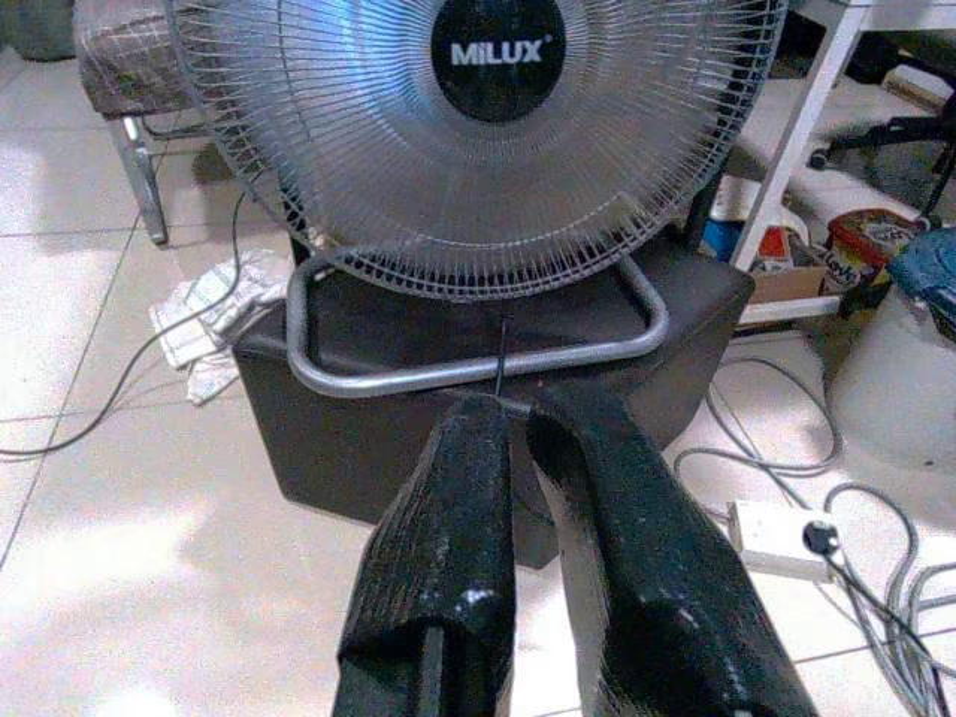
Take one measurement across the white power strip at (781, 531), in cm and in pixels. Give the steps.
Physical size ≈ 9.5 cm
Endpoints: (775, 573), (786, 505)
Size in the image = √((786 - 775)² + (573 - 505)²) = 69 px
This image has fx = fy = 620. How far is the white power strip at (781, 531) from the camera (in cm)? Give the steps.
Depth = focal length × physical size / size in the image = 620 × 9.5 / 69 = 85.4 cm
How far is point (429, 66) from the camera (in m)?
0.436
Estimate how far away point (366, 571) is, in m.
0.065
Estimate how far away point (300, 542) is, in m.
0.830
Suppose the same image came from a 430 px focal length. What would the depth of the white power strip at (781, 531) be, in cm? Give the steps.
Depth = focal length × physical size / size in the image = 430 × 9.5 / 69 = 59.2 cm
